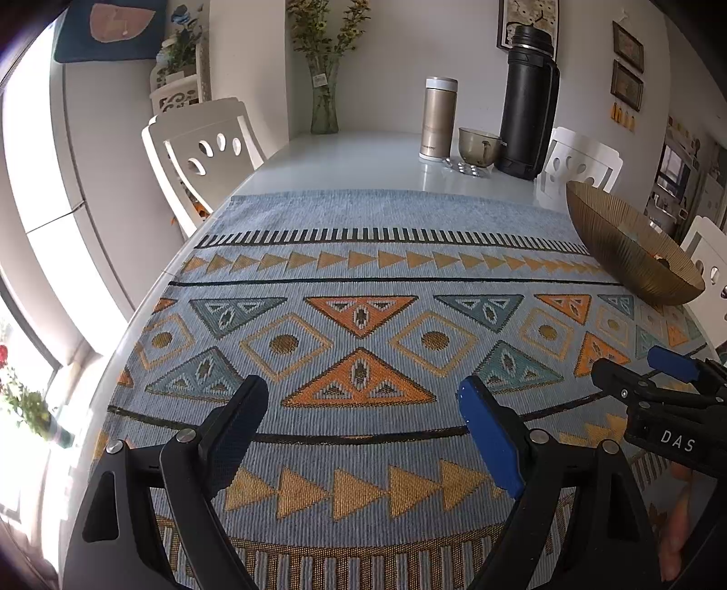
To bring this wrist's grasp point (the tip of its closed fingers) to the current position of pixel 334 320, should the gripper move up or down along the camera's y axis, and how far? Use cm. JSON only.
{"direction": "up", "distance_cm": 2.3}

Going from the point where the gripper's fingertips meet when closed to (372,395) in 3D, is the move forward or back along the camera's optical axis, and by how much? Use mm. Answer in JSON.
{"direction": "forward", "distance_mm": 20}

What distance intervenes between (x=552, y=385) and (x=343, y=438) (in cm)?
14.0

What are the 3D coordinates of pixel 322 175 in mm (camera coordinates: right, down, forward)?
(-61, -208, 421)

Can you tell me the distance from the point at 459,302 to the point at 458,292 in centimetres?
1.2

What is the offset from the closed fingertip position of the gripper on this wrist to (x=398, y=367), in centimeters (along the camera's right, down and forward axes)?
(2.3, 0.4, 3.4)

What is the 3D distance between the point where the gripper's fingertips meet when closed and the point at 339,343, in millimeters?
49

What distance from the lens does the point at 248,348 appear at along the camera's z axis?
0.170m

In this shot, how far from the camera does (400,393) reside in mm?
151

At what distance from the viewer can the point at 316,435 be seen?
131 mm

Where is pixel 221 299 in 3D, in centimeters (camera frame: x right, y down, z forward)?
(-11.1, -0.3, 20.3)

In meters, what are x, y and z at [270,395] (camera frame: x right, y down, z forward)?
(-0.051, 0.053, 0.147)

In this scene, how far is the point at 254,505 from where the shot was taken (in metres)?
0.100

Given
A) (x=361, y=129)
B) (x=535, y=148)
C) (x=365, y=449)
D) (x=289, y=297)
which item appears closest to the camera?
(x=365, y=449)

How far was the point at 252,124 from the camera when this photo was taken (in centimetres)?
65.8

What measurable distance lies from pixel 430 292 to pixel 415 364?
70 mm

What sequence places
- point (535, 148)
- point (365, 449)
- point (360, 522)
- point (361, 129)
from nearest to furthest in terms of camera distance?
point (360, 522)
point (365, 449)
point (535, 148)
point (361, 129)

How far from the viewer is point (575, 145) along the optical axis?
1.948 feet

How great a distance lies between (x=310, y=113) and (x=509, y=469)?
968 mm

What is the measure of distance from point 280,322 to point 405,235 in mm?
159

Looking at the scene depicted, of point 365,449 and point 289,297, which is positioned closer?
point 365,449

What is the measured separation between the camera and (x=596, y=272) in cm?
25.3

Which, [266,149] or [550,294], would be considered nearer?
[550,294]

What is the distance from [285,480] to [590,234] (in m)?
0.367

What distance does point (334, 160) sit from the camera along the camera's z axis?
19.60 inches

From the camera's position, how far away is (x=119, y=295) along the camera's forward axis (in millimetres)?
662

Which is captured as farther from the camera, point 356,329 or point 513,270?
point 513,270
